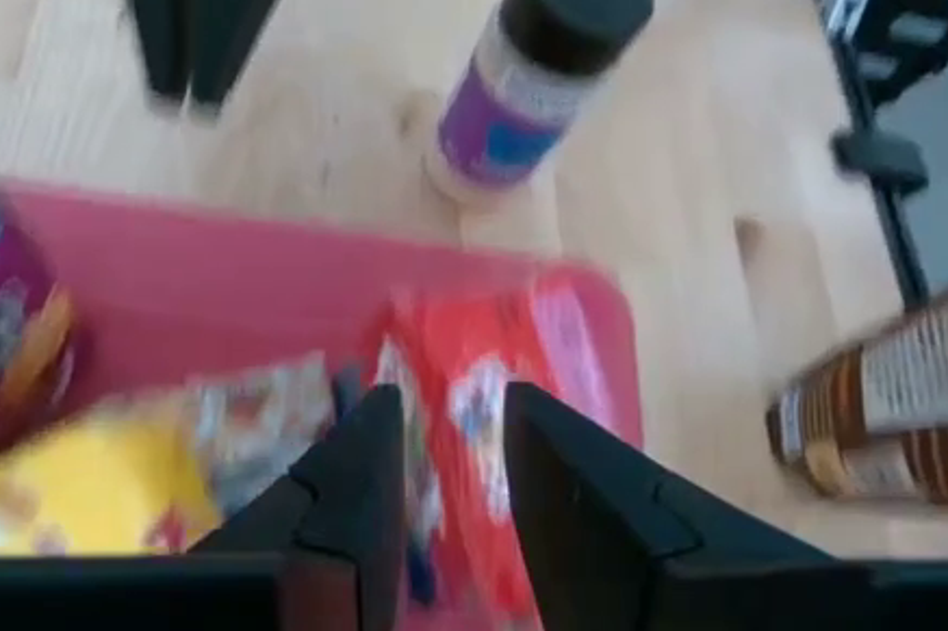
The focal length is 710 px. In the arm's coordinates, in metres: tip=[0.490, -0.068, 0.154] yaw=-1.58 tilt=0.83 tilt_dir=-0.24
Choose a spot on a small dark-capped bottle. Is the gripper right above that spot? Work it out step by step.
Small dark-capped bottle: pixel (536, 55)
Where the gripper would land: (305, 529)
Offset right in the image ≈ 0.053 m
Offset up in the image ≈ 0.135 m
Image right, in the arm's axes = (cos(yaw), sin(yaw)) = (cos(-1.58), sin(-1.58)) = (-0.009, -1.000)
Image up, in the arm's axes = (-sin(yaw), cos(yaw)) = (1.000, -0.009)
Move = offset right × image right + offset up × image up = 0.053 × (-0.009, -1.000) + 0.135 × (1.000, -0.009) = (0.135, -0.054) m
Goal = tip + move = (0.490, -0.068) + (0.135, -0.054) = (0.625, -0.122) m
Length of the move = √(0.135² + (-0.054)²) = 0.145 m
Lined up (within 0.02 m)? 0.145 ≥ 0.02, so no
